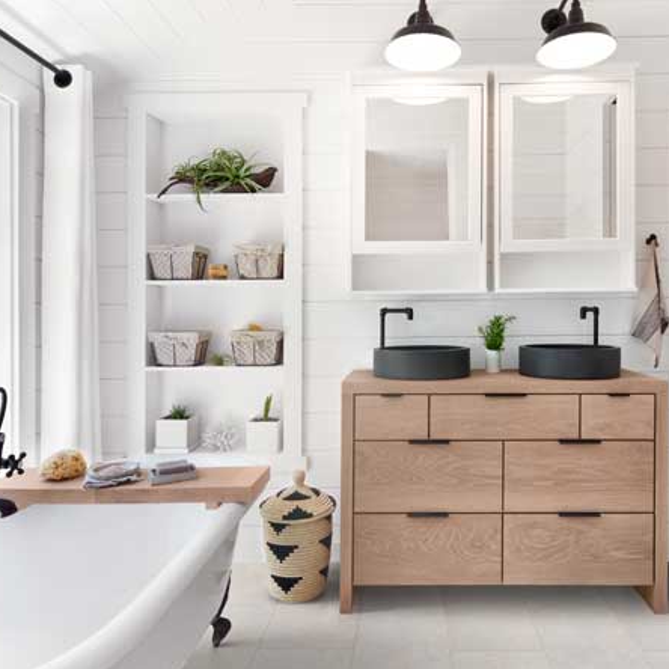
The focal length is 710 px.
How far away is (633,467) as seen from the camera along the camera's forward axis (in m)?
2.65

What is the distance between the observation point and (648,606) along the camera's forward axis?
8.87 feet

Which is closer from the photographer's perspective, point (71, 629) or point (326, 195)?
point (71, 629)

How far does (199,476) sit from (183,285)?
49.8 inches

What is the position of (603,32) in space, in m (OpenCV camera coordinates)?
(0.97, -1.09, 2.59)

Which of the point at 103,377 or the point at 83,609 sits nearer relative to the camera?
the point at 83,609

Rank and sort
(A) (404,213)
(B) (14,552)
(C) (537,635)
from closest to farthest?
1. (B) (14,552)
2. (C) (537,635)
3. (A) (404,213)

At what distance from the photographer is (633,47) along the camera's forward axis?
124 inches

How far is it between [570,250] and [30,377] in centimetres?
226

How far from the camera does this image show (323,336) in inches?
126

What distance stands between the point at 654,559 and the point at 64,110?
2.88m

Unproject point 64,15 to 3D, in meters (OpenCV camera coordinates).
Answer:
(-1.01, -1.19, 2.67)

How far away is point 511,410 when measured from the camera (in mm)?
2675

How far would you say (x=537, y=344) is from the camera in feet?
10.3

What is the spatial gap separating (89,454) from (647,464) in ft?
7.22

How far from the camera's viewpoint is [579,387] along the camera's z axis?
2.66 meters

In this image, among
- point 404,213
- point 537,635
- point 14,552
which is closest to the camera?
point 14,552

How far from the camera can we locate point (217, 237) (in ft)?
10.9

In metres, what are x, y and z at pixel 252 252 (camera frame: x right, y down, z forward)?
(-0.36, -0.36, 3.14)

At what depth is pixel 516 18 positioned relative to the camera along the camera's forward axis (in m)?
3.16

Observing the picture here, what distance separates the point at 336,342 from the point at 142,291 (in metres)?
0.90

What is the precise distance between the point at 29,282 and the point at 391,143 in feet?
5.16

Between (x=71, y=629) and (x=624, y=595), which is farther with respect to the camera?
(x=624, y=595)
